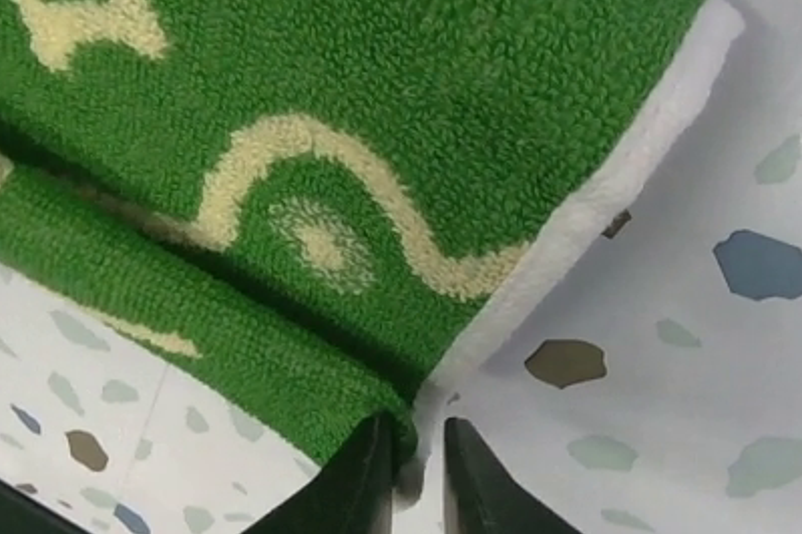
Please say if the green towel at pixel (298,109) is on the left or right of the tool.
Left.

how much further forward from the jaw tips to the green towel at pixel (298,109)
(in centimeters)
2.4 cm.

